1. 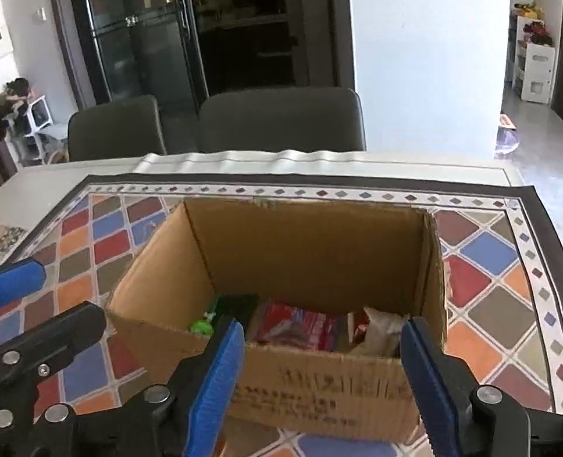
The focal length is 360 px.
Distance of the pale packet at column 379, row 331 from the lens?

29.1 centimeters.

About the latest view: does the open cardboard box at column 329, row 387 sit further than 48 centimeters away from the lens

Nope.

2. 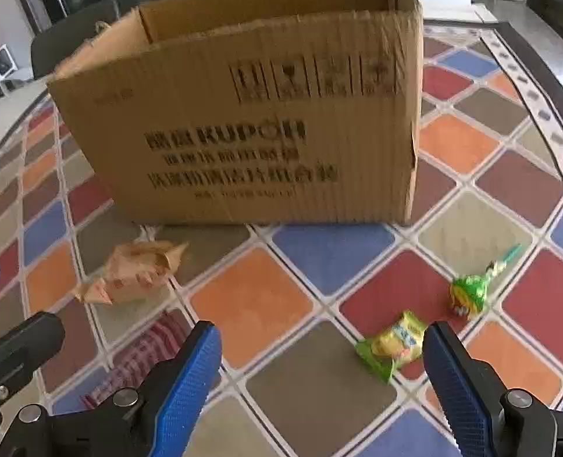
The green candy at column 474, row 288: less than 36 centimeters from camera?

Yep.

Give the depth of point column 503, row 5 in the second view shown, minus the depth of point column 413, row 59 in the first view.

107.7 centimeters.

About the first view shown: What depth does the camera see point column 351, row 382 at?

18.9 centimeters.

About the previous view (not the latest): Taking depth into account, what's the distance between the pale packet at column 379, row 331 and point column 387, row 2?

119.6 centimeters.

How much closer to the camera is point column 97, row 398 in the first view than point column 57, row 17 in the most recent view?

108.2 centimeters.

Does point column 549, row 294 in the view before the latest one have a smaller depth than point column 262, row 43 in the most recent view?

Nope.

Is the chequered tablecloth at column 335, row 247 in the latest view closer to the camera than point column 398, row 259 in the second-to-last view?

Yep.

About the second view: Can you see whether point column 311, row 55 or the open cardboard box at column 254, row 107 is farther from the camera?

The open cardboard box at column 254, row 107.

